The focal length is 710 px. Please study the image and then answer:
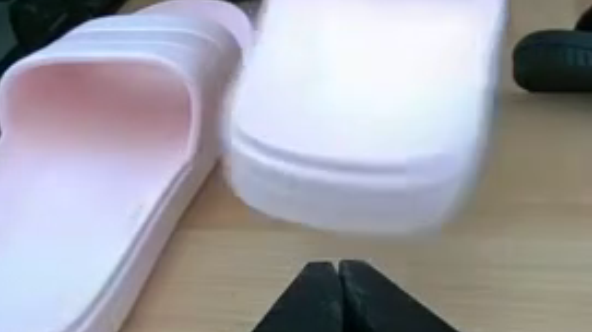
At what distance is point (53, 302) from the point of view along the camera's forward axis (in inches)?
9.62

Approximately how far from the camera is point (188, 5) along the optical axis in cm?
38.7

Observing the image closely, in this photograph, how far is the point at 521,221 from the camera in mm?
298

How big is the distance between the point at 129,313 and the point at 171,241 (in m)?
0.043

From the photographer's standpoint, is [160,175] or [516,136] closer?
[160,175]

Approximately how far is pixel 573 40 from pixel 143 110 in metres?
0.212

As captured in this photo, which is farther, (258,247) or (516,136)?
(516,136)

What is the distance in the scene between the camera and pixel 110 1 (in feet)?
2.071

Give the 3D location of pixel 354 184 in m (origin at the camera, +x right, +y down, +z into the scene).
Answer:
(0.017, 0.005, 0.206)

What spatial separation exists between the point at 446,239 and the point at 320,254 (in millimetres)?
53

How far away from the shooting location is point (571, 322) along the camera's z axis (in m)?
0.254

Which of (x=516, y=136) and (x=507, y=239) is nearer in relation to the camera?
(x=507, y=239)

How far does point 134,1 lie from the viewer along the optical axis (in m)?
0.655

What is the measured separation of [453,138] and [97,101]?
0.547 ft

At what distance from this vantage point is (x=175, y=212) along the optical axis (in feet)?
0.996

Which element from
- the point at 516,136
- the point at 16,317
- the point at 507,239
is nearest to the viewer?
the point at 16,317

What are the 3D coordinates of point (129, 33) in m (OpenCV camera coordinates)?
(-0.077, -0.061, 0.324)

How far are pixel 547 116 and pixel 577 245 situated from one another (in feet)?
0.299

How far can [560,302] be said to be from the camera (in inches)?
10.29

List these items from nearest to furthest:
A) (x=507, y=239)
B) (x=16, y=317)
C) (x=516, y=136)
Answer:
(x=16, y=317)
(x=507, y=239)
(x=516, y=136)

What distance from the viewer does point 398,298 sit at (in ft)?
0.294

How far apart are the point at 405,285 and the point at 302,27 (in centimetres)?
10.7

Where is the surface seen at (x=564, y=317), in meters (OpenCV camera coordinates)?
(0.096, 0.054, 0.256)
